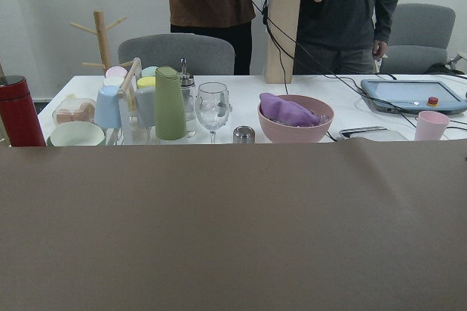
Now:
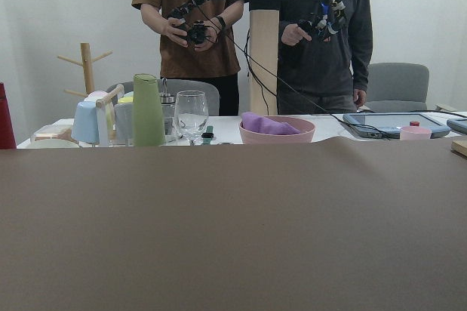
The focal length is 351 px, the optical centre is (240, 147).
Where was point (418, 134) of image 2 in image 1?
[435, 124]
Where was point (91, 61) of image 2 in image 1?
[105, 30]
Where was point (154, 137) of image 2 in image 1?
[176, 130]
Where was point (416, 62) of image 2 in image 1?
[442, 3]
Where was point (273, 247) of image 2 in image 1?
[296, 293]
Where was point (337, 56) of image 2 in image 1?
[360, 7]
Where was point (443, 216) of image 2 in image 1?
[449, 255]
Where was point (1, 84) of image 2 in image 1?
[24, 81]
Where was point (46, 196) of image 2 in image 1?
[87, 218]
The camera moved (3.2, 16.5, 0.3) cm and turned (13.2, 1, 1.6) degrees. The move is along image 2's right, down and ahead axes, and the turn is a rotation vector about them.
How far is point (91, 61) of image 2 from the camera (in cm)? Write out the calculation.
Same point in image 1: (105, 30)
Lens distortion: small
With the camera's turn undone = (105, 30) rotated by (-13.2, -1, -1.6) degrees = (102, 118)
Parallax in y = 118 - 61 = 57 px
Pixels from centre = 118 - 147 = -29 px
Depth = (focal length × move down - pixels from centre × move ahead) / parallax = (351 × 16.5 - (-29) × 0.3) / 57 = (5791.5 - (-8.7)) / 57 = 5800.2 / 57 = 101.8 cm
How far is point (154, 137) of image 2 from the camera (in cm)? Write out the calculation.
Same point in image 1: (176, 130)
Lens distortion: small
With the camera's turn undone = (176, 130) rotated by (-13.2, -1, -1.6) degrees = (169, 214)
Parallax in y = 214 - 137 = 77 px
Pixels from centre = 214 - 147 = 67 px
Depth = (focal length × move down - pixels from centre × move ahead) / parallax = (351 × 16.5 - 67 × 0.3) / 77 = (5791.5 - 20.1) / 77 = 5771.4 / 77 = 75.0 cm
